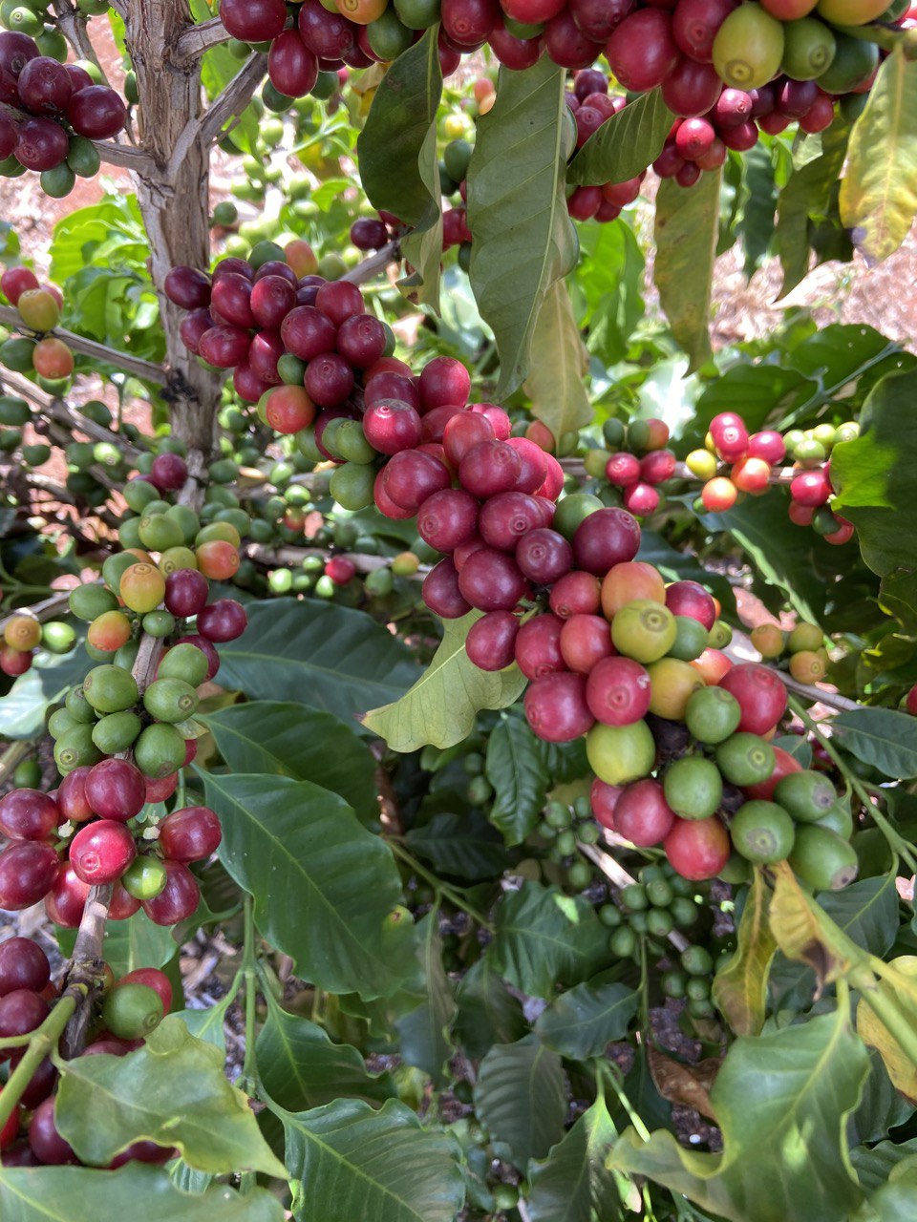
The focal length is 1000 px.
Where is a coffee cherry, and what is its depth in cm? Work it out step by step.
Position in the image: (558, 707)
Edges: (549, 675), (566, 741)
Size in pixels = √((566 − 549)² + (741 − 675)²) = 68 px
Actual size ≈ 1.4 cm
Depth = focal length × actual size ÷ size in pixels = 1000 × 1.4 ÷ 68 = 20.6 cm
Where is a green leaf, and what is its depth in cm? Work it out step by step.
Position in the image: (521, 209)
Edges: (501, 400), (538, 60)
Size in pixels = √((538 − 501)² + (400 − 60)²) = 342 px
Actual size ≈ 9.2 cm
Depth = focal length × actual size ÷ size in pixels = 1000 × 9.2 ÷ 342 = 26.9 cm
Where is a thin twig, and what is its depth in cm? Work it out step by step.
Position in the image: (225, 105)
Edges: (170, 166), (266, 56)
Size in pixels = √((266 − 170)² + (166 − 56)²) = 146 px
Actual size ≈ 4.4 cm
Depth = focal length × actual size ÷ size in pixels = 1000 × 4.4 ÷ 146 = 30.1 cm
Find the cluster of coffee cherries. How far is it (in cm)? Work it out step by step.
Position in the image: (721, 785)
Edges: (594, 728), (854, 851)
Size in pixels = √((854 − 594)² + (851 − 728)²) = 288 px
Actual size ≈ 5.9 cm
Depth = focal length × actual size ÷ size in pixels = 1000 × 5.9 ÷ 288 = 20.5 cm
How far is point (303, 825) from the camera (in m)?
0.364
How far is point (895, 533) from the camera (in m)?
0.341
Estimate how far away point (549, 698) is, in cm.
21.2
